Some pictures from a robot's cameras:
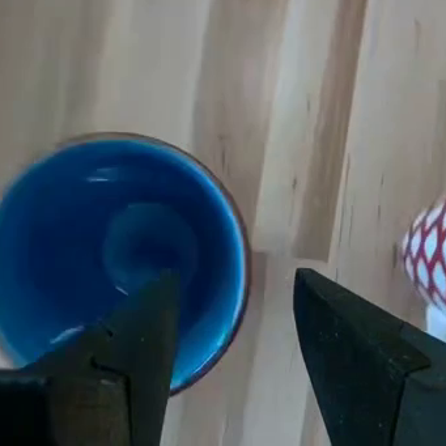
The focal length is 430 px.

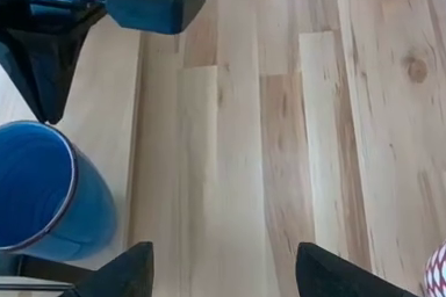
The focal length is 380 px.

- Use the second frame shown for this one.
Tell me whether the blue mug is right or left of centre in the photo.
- left
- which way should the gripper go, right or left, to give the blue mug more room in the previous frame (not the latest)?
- right
